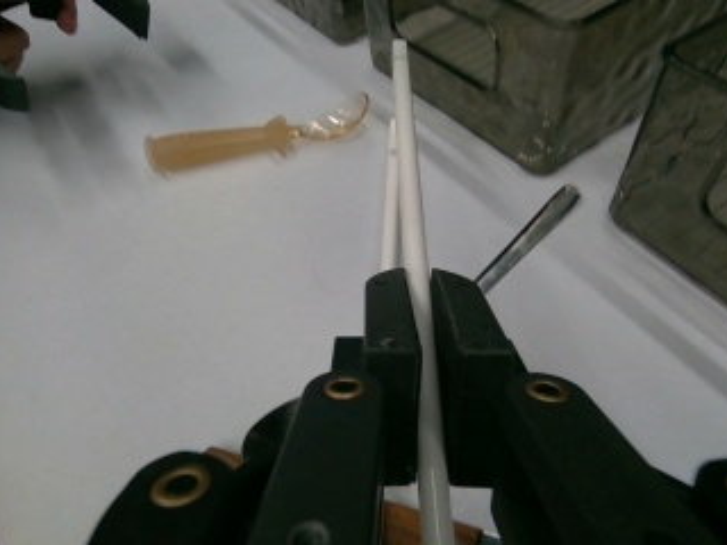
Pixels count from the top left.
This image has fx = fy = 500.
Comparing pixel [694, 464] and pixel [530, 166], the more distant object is pixel [530, 166].
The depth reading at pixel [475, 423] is 0.075 m.
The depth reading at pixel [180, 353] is 0.210 m.
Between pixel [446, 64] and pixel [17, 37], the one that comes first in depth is pixel [446, 64].
